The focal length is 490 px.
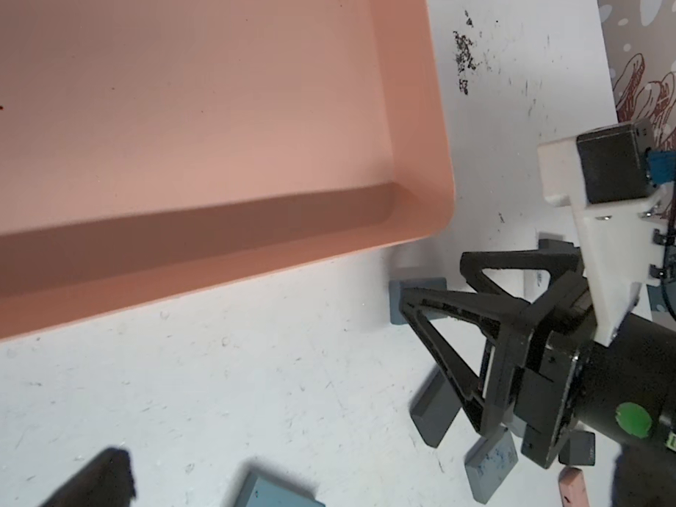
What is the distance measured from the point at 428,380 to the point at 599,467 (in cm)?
24.4

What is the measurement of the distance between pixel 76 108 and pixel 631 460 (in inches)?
8.49

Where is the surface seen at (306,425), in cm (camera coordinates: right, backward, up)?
(-1.5, -27.1, -8.1)

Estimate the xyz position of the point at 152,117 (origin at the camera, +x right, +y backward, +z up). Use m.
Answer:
(-0.083, -0.223, 0.058)

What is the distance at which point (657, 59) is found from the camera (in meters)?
0.56

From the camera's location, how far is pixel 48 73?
7.79 inches

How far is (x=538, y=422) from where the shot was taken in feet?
0.75

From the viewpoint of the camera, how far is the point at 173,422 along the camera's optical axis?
0.751 ft

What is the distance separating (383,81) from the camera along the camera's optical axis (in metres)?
0.31

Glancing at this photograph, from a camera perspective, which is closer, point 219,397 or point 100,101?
point 100,101

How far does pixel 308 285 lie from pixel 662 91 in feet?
1.76

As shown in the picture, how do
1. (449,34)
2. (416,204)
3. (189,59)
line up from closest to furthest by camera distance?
(189,59) → (416,204) → (449,34)

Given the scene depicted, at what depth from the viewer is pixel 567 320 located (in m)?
0.23

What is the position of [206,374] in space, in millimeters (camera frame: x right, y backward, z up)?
(-59, -238, -49)

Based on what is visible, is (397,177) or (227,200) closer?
(227,200)

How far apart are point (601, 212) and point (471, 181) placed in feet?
0.55

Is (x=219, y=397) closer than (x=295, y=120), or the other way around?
(x=219, y=397)

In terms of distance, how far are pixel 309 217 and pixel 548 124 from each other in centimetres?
29.2

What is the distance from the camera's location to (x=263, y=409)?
256mm

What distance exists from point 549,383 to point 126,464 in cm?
17.9

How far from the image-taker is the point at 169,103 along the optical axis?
0.745 feet

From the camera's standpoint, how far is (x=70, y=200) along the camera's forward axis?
7.99 inches

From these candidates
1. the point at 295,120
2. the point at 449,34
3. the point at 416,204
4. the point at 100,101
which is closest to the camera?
the point at 100,101
